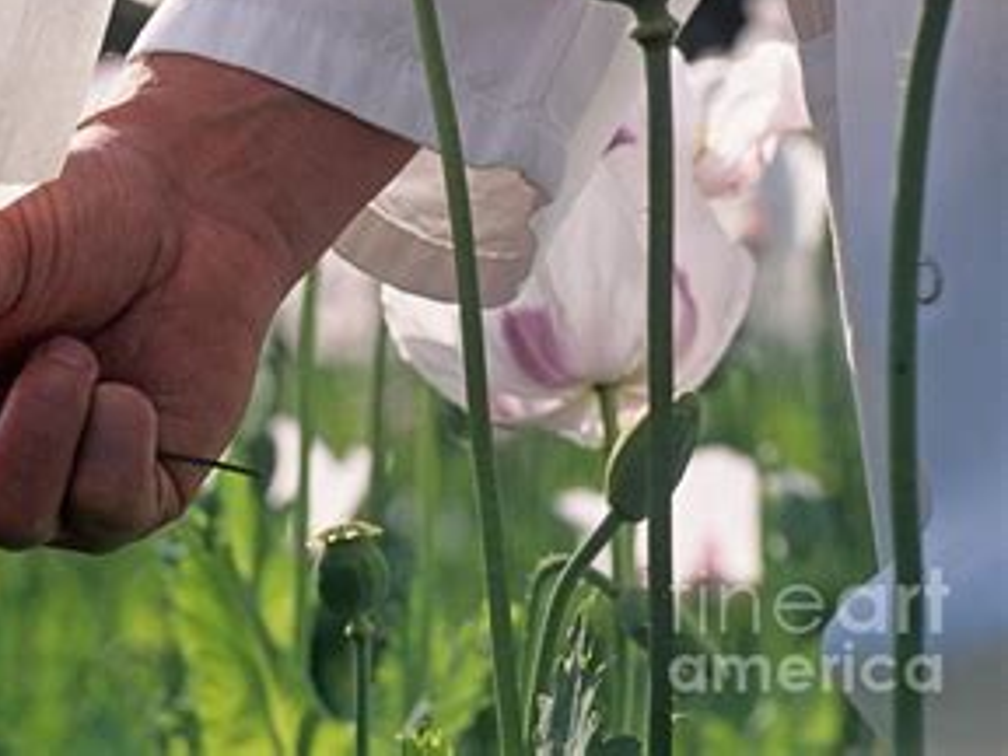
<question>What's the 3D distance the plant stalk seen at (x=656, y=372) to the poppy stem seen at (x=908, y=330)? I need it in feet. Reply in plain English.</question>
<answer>Straight-line distance, the plant stalk seen at (x=656, y=372) to the poppy stem seen at (x=908, y=330): 0.3 feet.</answer>
